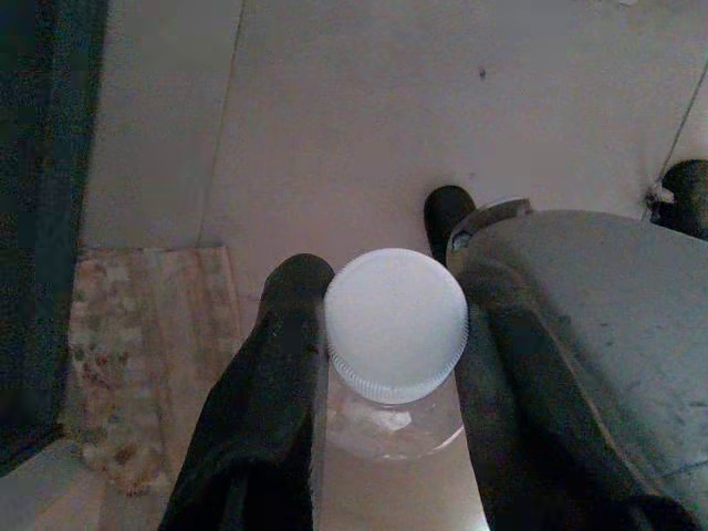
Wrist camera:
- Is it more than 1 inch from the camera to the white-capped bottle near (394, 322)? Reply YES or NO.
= YES
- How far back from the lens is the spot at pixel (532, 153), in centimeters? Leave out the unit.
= 58.6
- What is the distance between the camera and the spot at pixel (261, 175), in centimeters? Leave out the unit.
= 63.5
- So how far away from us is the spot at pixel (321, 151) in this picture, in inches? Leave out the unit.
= 24.3
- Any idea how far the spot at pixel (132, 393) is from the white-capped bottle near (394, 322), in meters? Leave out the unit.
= 0.763
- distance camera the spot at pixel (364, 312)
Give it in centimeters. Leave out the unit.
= 8.5
